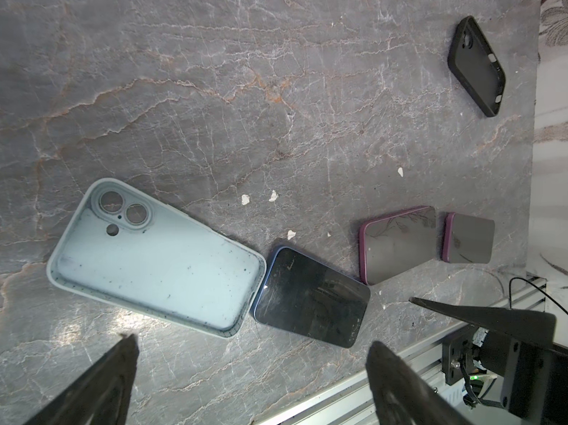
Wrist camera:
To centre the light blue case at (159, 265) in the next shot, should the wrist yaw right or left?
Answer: left
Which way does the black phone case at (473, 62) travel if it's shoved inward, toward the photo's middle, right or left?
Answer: left
